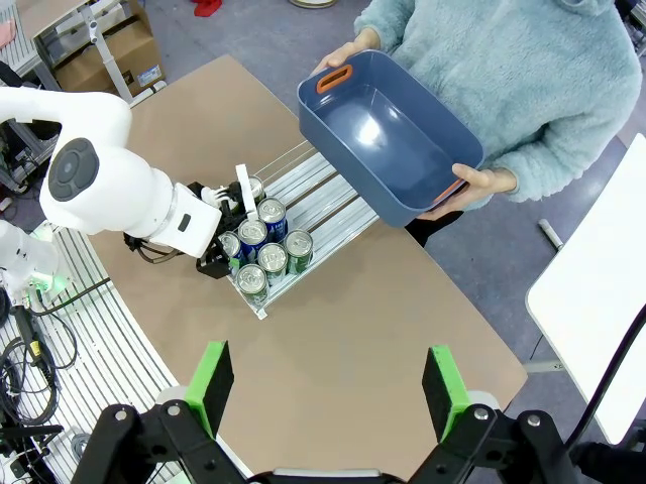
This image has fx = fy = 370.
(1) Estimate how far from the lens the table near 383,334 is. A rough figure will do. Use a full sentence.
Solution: Measured from the camera, the table near 383,334 is 0.74m away.
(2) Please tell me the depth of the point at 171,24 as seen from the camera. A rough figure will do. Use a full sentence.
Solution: Along the camera's viewing axis, the point at 171,24 is 2.06m out.
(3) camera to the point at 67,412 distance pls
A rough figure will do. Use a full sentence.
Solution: In this image, the depth of the point at 67,412 is roughly 0.73m.
